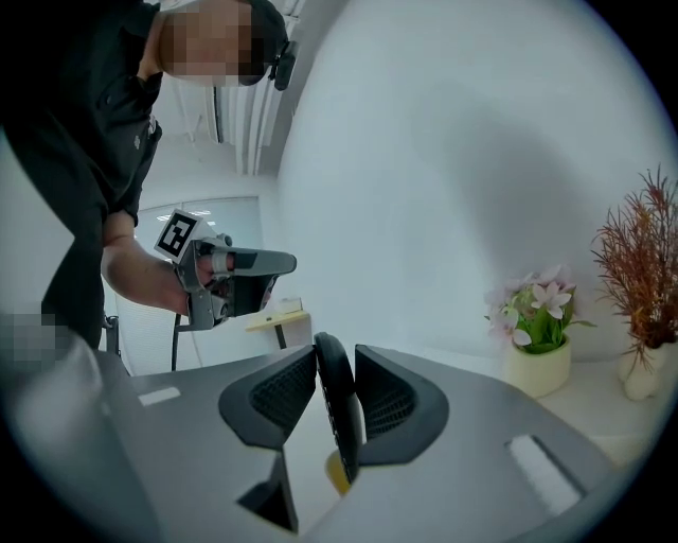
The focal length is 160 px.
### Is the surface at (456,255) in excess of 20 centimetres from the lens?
Yes

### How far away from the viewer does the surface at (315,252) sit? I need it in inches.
About 45.6 inches from the camera.

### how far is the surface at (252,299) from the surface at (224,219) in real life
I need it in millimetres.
It comes to 2204 millimetres.

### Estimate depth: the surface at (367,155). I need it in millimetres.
535 millimetres, roughly.

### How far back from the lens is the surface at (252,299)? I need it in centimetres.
Close to 22.4 centimetres.

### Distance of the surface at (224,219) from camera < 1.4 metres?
No

